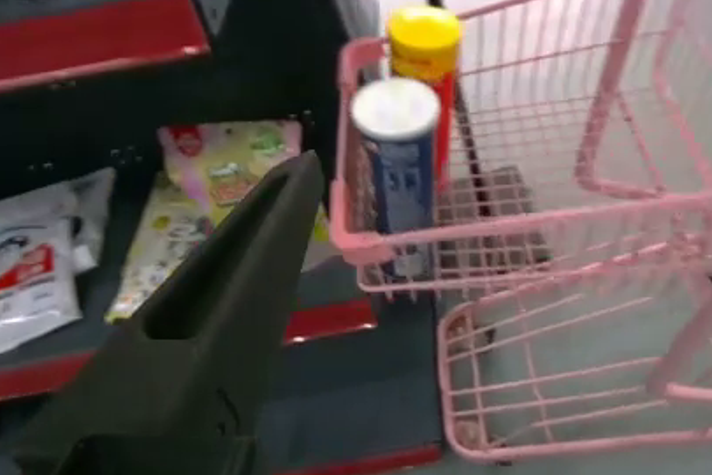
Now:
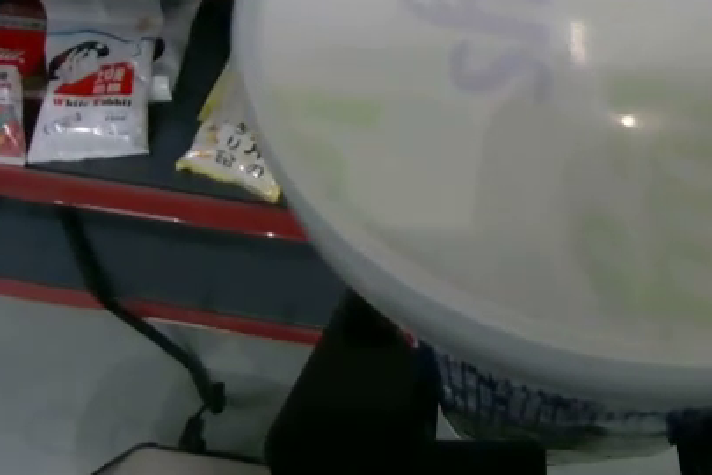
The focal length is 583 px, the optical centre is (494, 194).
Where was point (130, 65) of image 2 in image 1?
[49, 245]
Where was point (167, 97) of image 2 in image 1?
[92, 264]
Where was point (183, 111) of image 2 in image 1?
[109, 272]
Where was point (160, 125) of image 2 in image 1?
[91, 292]
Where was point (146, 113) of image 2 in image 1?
[73, 283]
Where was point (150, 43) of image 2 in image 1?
[66, 220]
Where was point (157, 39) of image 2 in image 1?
[73, 217]
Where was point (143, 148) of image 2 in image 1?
[74, 315]
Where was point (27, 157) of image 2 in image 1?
out of view
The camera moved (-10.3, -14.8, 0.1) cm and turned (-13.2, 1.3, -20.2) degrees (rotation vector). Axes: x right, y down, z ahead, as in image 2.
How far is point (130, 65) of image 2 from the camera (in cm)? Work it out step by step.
Same point in image 1: (49, 245)
Lens distortion: small
Without the rotation = (49, 245) rotated by (13.2, -1.3, 20.2) degrees = (45, -57)
Disparity in y = -57 - 65 = -122 px
Pixels from centre = -57 - 194 = -251 px
Depth = (focal length * move down - pixels from centre * move ahead) / disparity = (583 * (-14.8) - (-251) * 0.1) / (-122) = (-8628.4 - (-25.1)) / (-122) = -8603.3 / (-122) = 70.5 cm
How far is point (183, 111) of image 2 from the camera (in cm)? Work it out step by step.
Same point in image 1: (109, 272)
Lens distortion: small
Without the rotation = (109, 272) rotated by (13.2, -1.3, 20.2) degrees = (101, -6)
Disparity in y = -6 - 111 = -117 px
Pixels from centre = -6 - 194 = -200 px
Depth = (focal length * move down - pixels from centre * move ahead) / disparity = (583 * (-14.8) - (-200) * 0.1) / (-117) = (-8628.4 - (-20)) / (-117) = -8608.4 / (-117) = 73.6 cm
